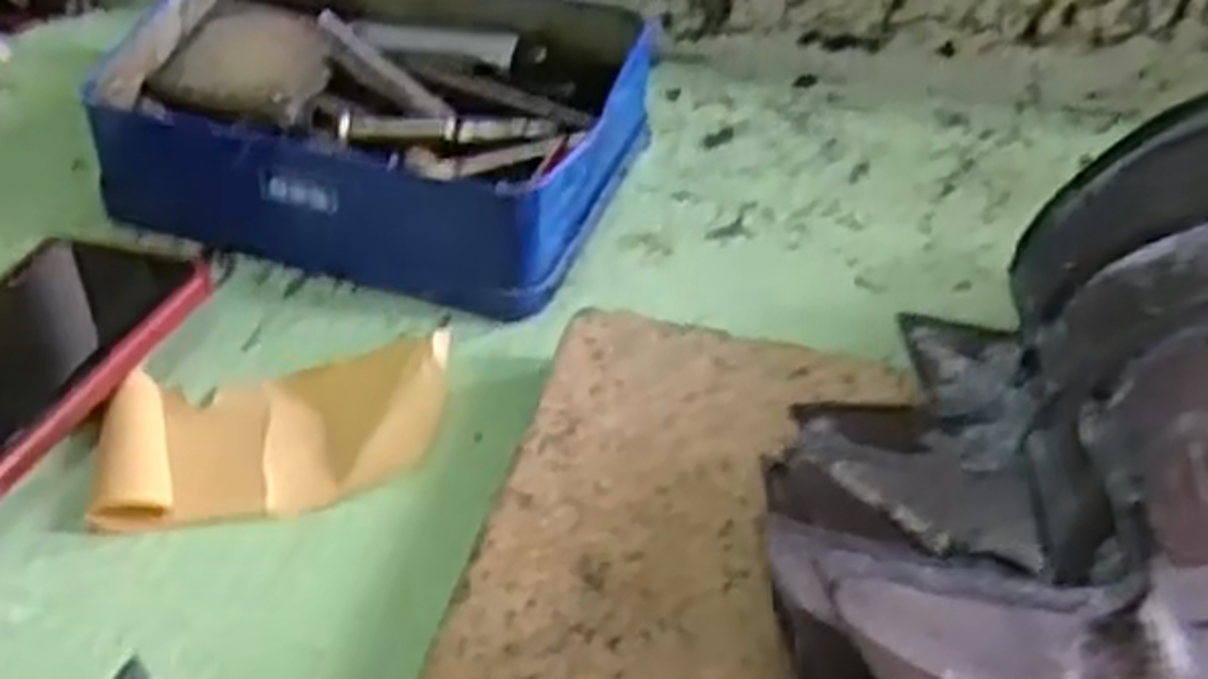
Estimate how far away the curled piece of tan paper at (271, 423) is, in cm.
45.4
